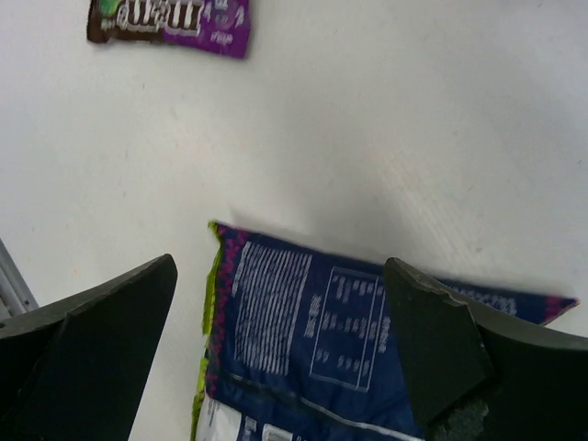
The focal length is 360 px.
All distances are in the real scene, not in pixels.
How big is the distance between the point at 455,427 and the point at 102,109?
1.076 ft

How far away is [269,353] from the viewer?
220mm

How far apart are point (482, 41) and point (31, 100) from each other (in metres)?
0.367

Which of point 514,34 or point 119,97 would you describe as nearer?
point 514,34

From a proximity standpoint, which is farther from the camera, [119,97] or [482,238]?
[119,97]

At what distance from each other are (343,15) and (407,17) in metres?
0.044

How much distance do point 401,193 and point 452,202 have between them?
0.109ft

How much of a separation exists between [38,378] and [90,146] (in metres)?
0.283

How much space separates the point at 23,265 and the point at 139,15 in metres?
0.242

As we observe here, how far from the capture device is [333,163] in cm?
25.7

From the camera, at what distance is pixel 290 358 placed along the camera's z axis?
21.5 cm

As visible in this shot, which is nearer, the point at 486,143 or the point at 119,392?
the point at 119,392

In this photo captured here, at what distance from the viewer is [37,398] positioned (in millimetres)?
70

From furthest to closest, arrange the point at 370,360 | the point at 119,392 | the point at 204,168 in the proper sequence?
the point at 204,168 → the point at 370,360 → the point at 119,392

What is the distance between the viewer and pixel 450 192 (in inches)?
9.44

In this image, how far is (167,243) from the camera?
11.42 inches

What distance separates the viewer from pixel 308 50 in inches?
10.16

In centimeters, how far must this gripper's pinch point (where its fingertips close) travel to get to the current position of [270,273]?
8.1

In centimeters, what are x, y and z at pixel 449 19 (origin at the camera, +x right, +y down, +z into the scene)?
(10.3, -13.6, 23.5)

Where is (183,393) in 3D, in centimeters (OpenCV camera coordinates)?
(-9.1, 13.7, 29.1)

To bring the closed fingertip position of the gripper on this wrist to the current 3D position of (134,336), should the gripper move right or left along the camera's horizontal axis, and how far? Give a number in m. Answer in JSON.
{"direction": "left", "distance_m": 0.043}

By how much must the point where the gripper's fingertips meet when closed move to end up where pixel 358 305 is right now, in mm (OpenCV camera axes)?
(44, 30, 63)

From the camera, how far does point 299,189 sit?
0.264m

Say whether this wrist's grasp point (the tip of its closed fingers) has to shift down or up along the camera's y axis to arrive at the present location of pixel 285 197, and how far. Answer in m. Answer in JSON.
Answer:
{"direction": "up", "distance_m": 0.038}

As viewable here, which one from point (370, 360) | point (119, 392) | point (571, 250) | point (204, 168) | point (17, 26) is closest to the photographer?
point (119, 392)

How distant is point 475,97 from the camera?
0.766 feet

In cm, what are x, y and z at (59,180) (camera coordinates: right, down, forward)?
(-20.7, -4.0, 31.3)
